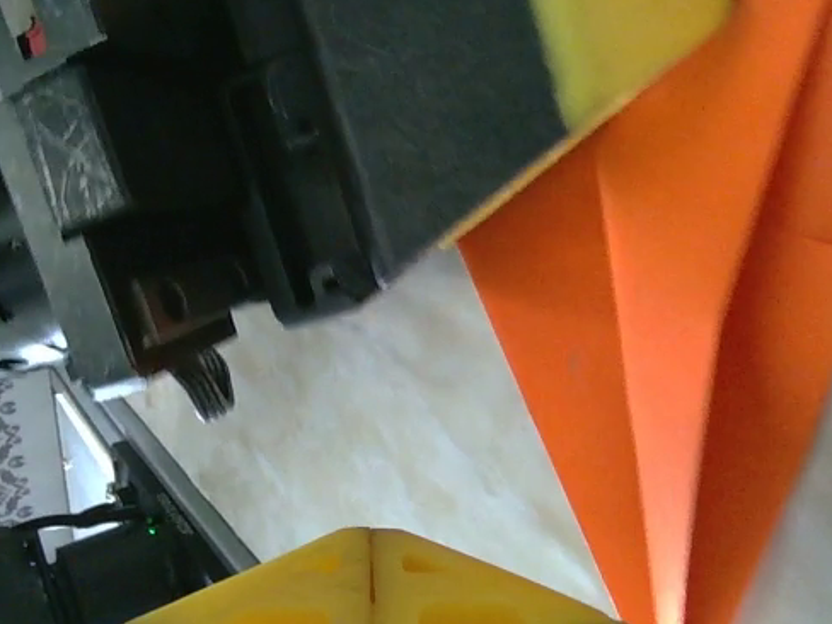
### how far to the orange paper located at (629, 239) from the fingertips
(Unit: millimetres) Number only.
80

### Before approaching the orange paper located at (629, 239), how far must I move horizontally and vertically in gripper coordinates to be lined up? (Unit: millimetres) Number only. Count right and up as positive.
[52, 28]

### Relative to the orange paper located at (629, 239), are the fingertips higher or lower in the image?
lower

